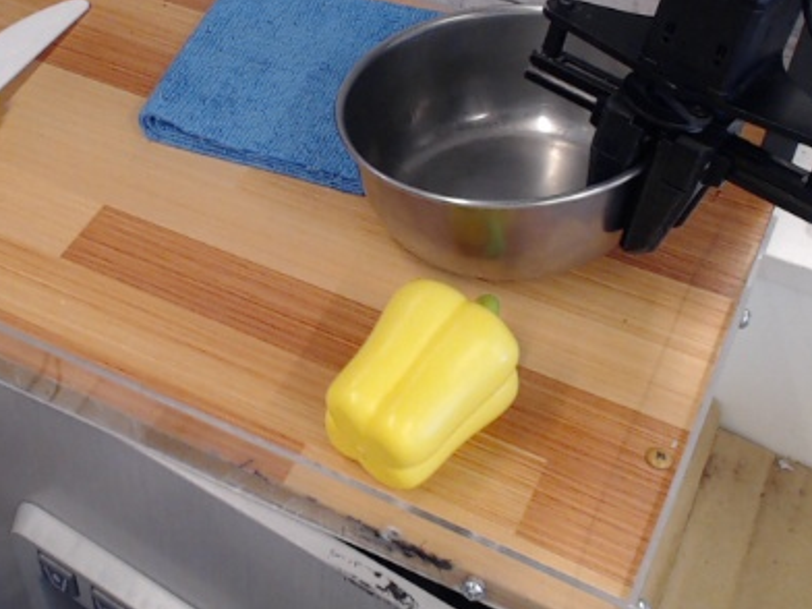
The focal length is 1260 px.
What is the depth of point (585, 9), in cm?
40.3
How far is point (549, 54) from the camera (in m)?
0.41
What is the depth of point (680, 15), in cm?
36.6
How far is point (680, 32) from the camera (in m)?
0.37
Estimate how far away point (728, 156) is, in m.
0.38
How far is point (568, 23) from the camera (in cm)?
39.8
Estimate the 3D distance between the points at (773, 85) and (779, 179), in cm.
2.8
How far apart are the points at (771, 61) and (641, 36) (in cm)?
4.0
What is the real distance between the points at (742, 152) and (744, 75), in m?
0.03
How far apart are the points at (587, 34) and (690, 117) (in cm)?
4.2
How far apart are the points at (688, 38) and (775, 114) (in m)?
0.03
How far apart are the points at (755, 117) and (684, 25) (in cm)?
3.4
